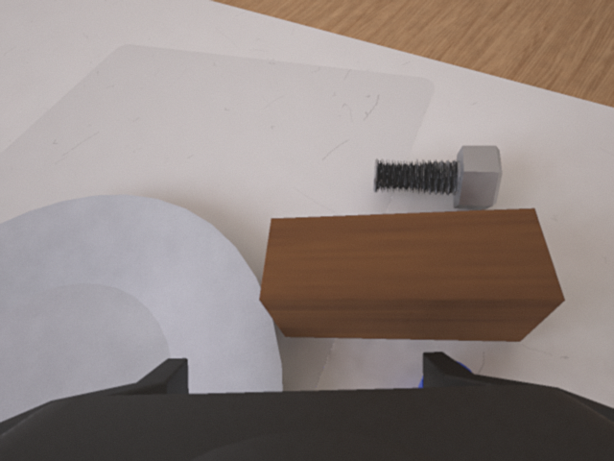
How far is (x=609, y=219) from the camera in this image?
18.9 cm

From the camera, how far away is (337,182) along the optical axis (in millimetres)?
232

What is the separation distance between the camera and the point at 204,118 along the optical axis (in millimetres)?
291

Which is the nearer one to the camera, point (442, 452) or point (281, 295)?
point (442, 452)

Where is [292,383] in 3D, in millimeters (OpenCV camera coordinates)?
(-7, 71, 171)

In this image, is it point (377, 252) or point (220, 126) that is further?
point (220, 126)

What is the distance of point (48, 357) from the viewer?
19.4 centimetres

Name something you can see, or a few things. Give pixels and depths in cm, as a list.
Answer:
- plate (126, 303): 20.5 cm
- bolt (455, 178): 19.1 cm
- block (411, 276): 13.7 cm

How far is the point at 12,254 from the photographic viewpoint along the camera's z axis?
22.7 centimetres

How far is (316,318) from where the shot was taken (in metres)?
0.156

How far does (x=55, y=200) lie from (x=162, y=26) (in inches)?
9.15

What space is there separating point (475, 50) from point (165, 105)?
158.3cm

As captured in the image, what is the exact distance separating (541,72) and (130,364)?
5.481 ft

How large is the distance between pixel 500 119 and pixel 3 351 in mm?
326

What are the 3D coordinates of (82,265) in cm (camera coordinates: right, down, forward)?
(-13.6, 2.1, 22.0)

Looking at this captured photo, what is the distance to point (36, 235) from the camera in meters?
0.231

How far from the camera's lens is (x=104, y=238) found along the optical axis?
0.732 feet

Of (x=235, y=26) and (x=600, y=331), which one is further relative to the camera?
(x=235, y=26)
